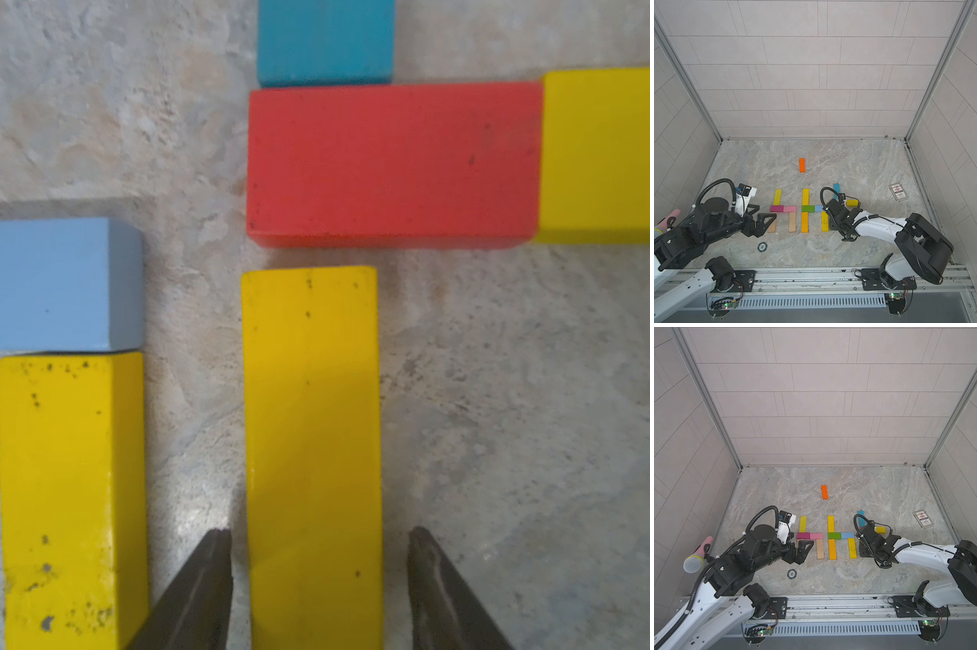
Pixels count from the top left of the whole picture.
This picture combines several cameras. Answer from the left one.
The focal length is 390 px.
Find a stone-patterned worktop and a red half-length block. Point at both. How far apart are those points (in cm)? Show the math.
Stone-patterned worktop: pixel (619, 435), depth ≈ 9.2 cm
Red half-length block: pixel (389, 166), depth ≈ 8.3 cm
Difference across the image ≈ 7.9 cm
Depth difference = 9.2 - 8.3 = 0.9 cm
Straight-line distance = √(difference across the image² + depth difference²) = √(7.9² + 0.9²) = 8.0 cm
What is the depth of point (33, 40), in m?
0.106
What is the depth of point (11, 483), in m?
0.093
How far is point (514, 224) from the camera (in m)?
0.080
